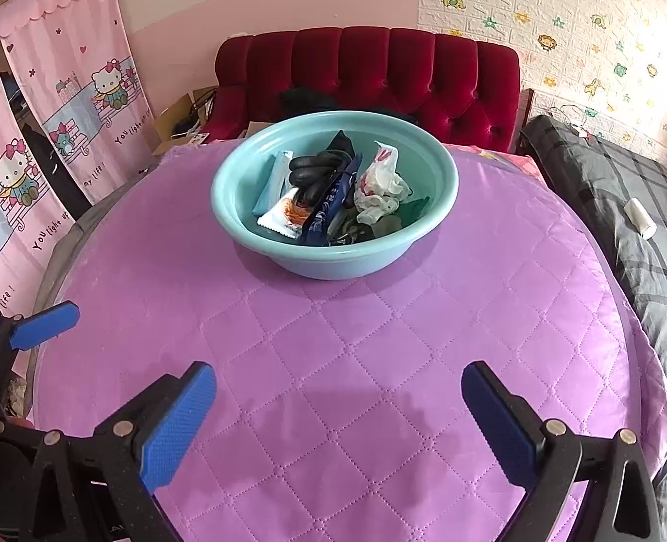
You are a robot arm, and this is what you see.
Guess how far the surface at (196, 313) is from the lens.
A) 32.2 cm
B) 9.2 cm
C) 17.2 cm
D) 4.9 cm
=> A
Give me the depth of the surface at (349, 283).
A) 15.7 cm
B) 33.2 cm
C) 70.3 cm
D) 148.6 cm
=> B
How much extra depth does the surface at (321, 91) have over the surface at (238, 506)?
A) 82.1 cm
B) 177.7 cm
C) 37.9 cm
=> A
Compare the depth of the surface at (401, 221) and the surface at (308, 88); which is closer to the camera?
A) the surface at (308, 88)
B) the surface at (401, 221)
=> B
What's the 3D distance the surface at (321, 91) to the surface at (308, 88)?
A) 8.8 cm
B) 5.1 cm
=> B
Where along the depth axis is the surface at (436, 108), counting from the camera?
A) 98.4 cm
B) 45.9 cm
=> A
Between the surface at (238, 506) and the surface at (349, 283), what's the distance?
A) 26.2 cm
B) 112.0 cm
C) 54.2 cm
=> A
